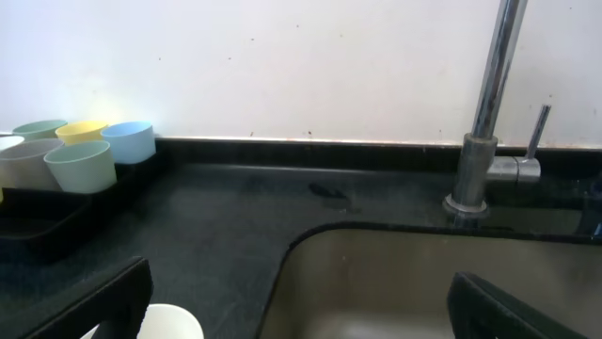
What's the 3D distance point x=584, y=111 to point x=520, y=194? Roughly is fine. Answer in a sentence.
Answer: I'd say 15 cm.
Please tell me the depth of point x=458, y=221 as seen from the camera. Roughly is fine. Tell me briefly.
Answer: Around 38 cm.
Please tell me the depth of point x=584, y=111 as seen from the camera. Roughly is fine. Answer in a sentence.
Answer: The camera is 43 cm from point x=584, y=111.
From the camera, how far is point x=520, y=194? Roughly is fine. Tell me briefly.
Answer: Depth: 42 cm.
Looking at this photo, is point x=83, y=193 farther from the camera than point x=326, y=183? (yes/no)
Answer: No.
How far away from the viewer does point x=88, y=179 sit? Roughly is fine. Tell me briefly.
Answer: Maybe 41 cm.
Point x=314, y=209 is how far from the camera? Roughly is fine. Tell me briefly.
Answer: Close to 43 cm.
